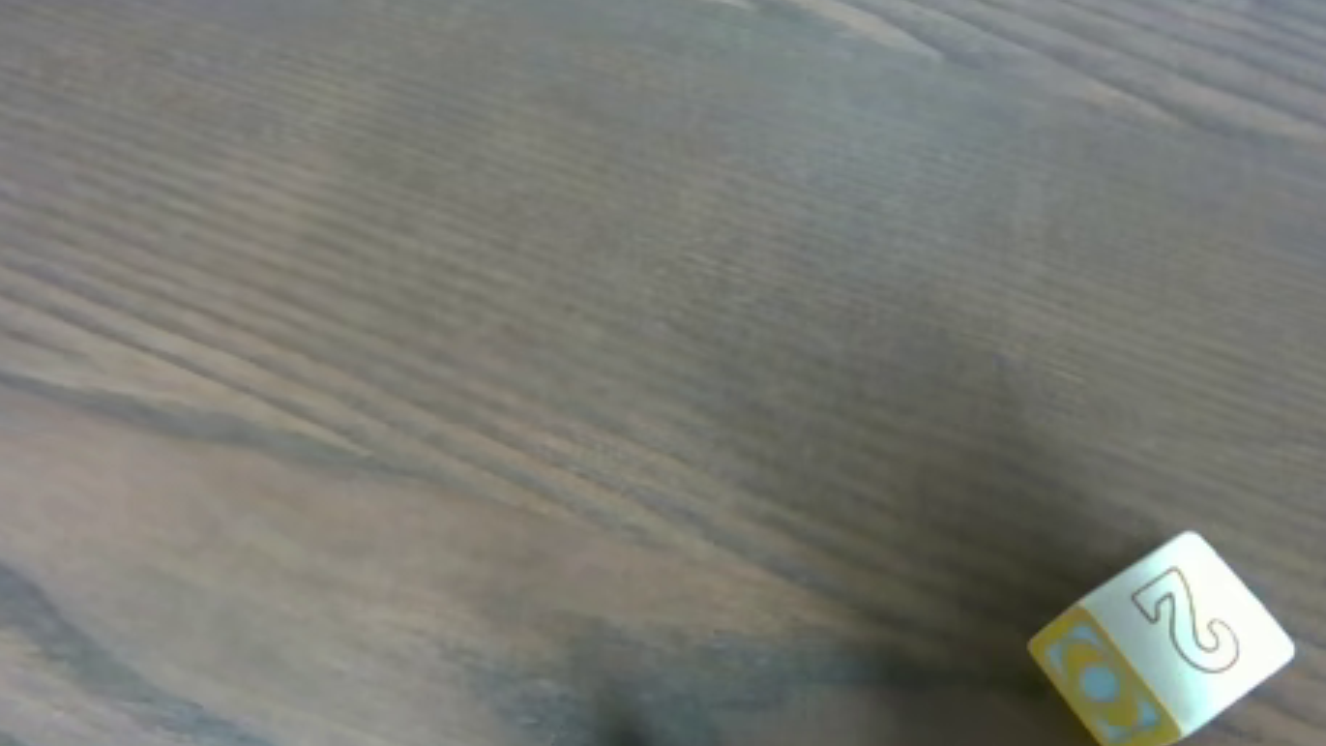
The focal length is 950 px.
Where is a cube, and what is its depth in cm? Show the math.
Location: (1167, 642)
Endpoints: (1077, 711), (1244, 586)
Size in pixels = √((1244 - 1077)² + (711 - 586)²) = 209 px
Physical size ≈ 4.0 cm
Depth = focal length · physical size / size in pixels = 950 · 4.0 / 209 = 18.2 cm
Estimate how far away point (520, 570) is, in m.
0.205
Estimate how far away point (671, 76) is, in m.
0.274
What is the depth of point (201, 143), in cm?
25.4
